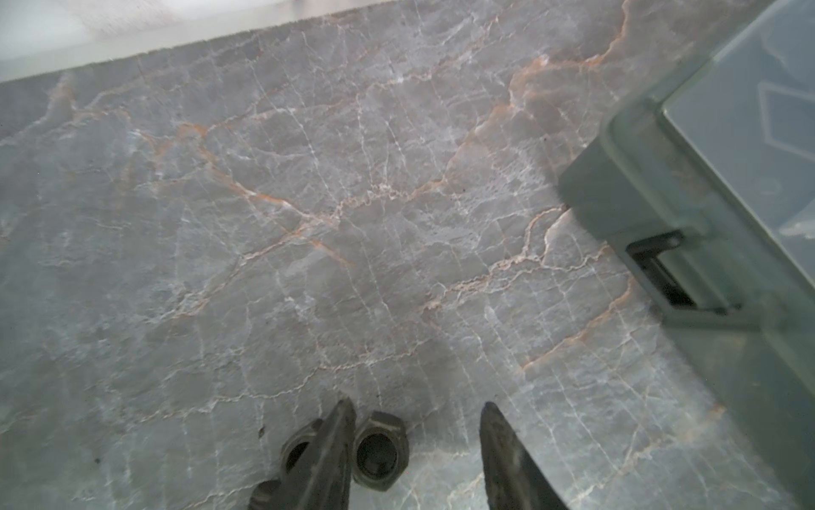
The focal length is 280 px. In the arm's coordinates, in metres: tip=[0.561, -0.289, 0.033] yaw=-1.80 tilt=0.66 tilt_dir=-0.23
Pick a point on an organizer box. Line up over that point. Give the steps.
Organizer box: at (662, 185)
Where the gripper would land: (414, 395)
Offset right in the image ≈ 0.074 m
Offset up in the image ≈ 0.066 m
Image right, in the arm's axes = (cos(yaw), sin(yaw)) = (cos(-1.80), sin(-1.80)) = (-0.227, -0.974)
Image up, in the arm's axes = (-sin(yaw), cos(yaw)) = (0.974, -0.227)
Move = offset right · image right + offset up · image up = 0.074 · (-0.227, -0.974) + 0.066 · (0.974, -0.227) = (0.047, -0.087) m
Target = tip + move = (0.561, -0.289) + (0.047, -0.087) = (0.608, -0.376) m
Distance to move = √(0.047² + (-0.087)²) = 0.099 m
Already lined up (within 0.02 m)? 0.099 ≥ 0.02, so no
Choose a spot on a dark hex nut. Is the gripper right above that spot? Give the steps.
Dark hex nut: at (380, 451)
Where the gripper would land: (414, 395)
Offset right in the image ≈ -0.013 m
Offset up in the image ≈ -0.016 m
Image right, in the arm's axes = (cos(yaw), sin(yaw)) = (cos(-1.80), sin(-1.80)) = (-0.227, -0.974)
Image up, in the arm's axes = (-sin(yaw), cos(yaw)) = (0.974, -0.227)
Move = offset right · image right + offset up · image up = -0.013 · (-0.227, -0.974) + (-0.016) · (0.974, -0.227) = (-0.013, 0.016) m
Target = tip + move = (0.561, -0.289) + (-0.013, 0.016) = (0.548, -0.273) m
Distance to move = √((-0.013)² + 0.016²) = 0.021 m
Lined up (within 0.02 m)? 0.021 ≥ 0.02, so no
